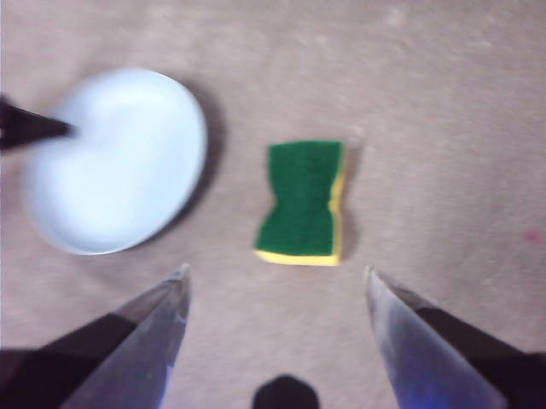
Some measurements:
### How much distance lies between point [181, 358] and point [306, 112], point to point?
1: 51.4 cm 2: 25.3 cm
2

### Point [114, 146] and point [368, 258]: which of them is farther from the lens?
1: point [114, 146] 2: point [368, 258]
1

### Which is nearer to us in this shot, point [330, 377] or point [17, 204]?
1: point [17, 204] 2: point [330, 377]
2

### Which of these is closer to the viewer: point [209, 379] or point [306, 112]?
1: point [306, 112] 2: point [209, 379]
2

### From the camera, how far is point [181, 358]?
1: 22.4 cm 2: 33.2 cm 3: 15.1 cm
2

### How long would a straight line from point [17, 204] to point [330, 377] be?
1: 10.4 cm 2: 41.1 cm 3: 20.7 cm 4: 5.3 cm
2

